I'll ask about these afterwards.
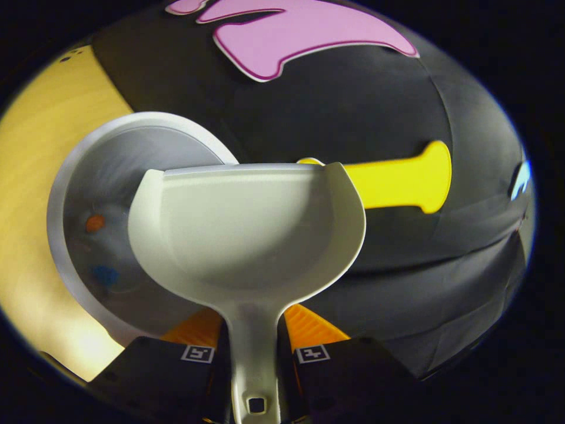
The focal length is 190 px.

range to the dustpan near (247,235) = 15.9 cm
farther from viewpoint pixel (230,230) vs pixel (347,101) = pixel (347,101)
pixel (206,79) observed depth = 21.6 cm
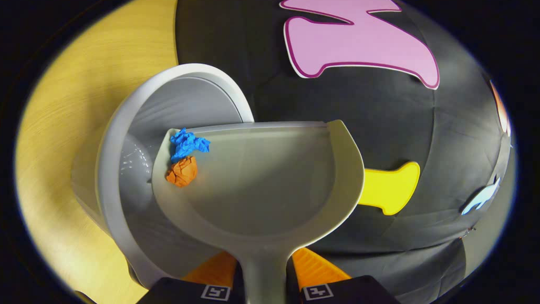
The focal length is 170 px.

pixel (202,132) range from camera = 18.6 cm
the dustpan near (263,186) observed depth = 15.7 cm
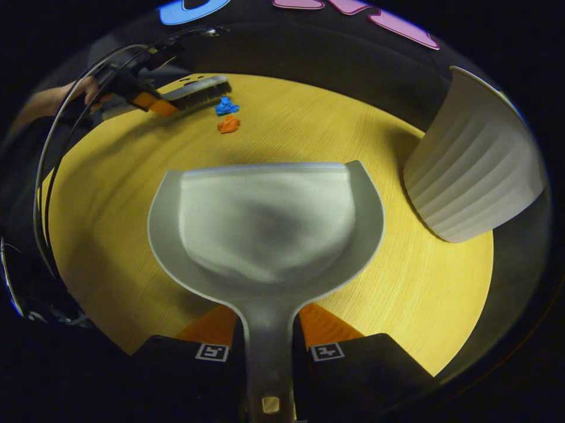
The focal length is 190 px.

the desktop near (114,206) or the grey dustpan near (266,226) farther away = the desktop
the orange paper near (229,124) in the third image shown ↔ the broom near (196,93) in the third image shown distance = 11.2 cm
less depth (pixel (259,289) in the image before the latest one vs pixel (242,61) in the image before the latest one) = pixel (259,289) in the image before the latest one
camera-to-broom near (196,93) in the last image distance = 25.2 cm
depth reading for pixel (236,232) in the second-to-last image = 13.2 cm
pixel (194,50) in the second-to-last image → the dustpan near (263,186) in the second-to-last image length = 38.1 cm
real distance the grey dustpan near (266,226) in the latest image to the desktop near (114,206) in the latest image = 23.9 cm
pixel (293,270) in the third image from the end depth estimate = 15.0 cm
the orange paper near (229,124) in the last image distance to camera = 26.4 cm
